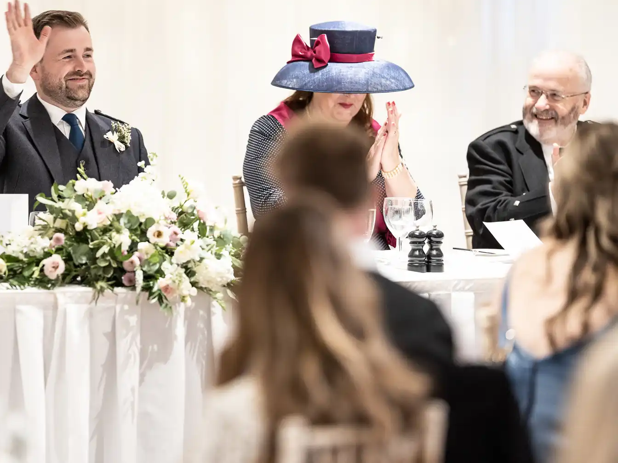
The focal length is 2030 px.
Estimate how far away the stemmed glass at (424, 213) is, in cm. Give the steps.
Edges: (425, 199), (425, 232)
Actual span: about 11.4 cm
Span in pixels = 232 - 199 = 33 px
Distance from the camera = focal length * actual span / span in pixels = 2030 * 11.4 / 33 = 701.3 cm
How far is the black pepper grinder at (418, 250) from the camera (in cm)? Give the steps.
Edges: (417, 228), (418, 271)
Actual span: about 14.5 cm
Span in pixels = sqrt((418 - 417)^2 + (271 - 228)^2) = 43 px
Distance from the camera = focal length * actual span / span in pixels = 2030 * 14.5 / 43 = 684.5 cm
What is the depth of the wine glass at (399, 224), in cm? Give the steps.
Edges: (398, 197), (402, 251)
Actual span: about 17.9 cm
Span in pixels = sqrt((402 - 398)^2 + (251 - 197)^2) = 54 px
Distance from the camera = focal length * actual span / span in pixels = 2030 * 17.9 / 54 = 672.9 cm
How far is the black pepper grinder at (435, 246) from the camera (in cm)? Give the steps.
Edges: (434, 226), (434, 271)
Actual span: about 14.9 cm
Span in pixels = 271 - 226 = 45 px
Distance from the camera = focal length * actual span / span in pixels = 2030 * 14.9 / 45 = 672.2 cm
